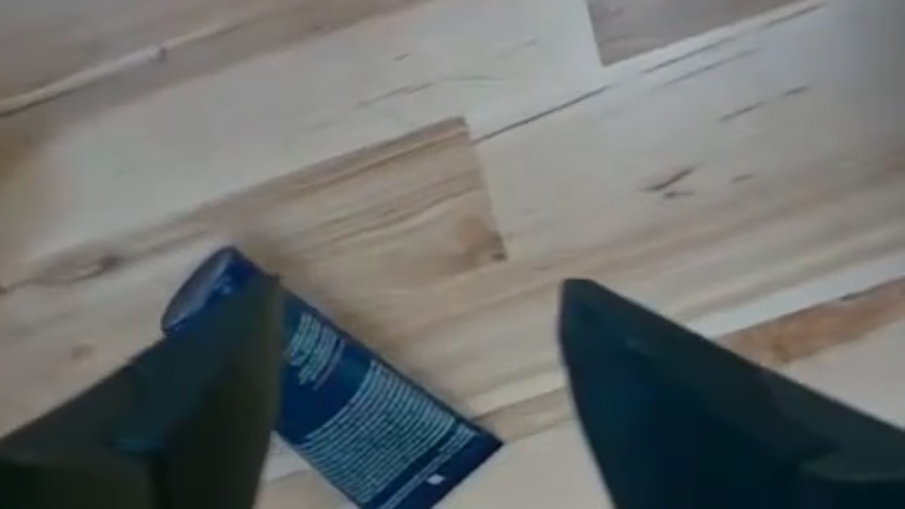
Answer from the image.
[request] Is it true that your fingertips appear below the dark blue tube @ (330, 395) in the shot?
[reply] No
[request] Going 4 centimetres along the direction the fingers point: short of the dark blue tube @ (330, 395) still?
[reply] Yes
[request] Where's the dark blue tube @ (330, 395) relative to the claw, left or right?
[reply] Left
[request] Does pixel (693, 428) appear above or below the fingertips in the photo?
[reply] Below
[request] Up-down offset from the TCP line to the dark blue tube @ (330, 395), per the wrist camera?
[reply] 7 centimetres down
